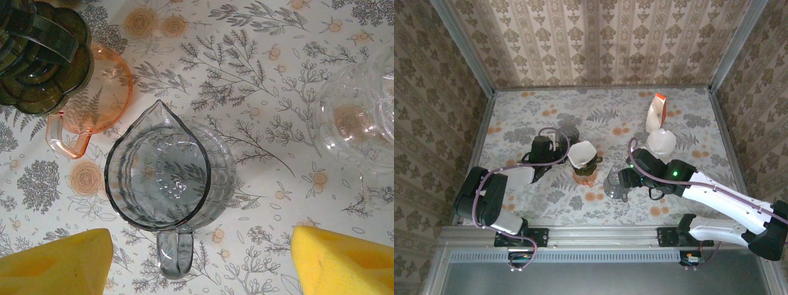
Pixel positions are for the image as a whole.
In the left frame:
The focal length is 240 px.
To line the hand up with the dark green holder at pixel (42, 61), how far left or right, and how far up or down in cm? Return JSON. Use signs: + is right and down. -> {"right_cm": -11.7, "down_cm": -5.5}
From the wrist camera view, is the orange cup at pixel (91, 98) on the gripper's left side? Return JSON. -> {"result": true}
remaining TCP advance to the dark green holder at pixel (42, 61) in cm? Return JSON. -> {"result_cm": 12.0}
